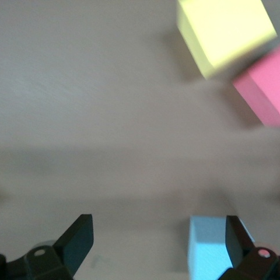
The light blue block at [207, 248] lies to the gripper's right.
In the tool frame, the up-or-down offset from the tool line to the light blue block at [207, 248] is 42 mm down.
Projected onto the approach axis, the distance from the fingertips to the light blue block at [207, 248] comes to 46 mm.
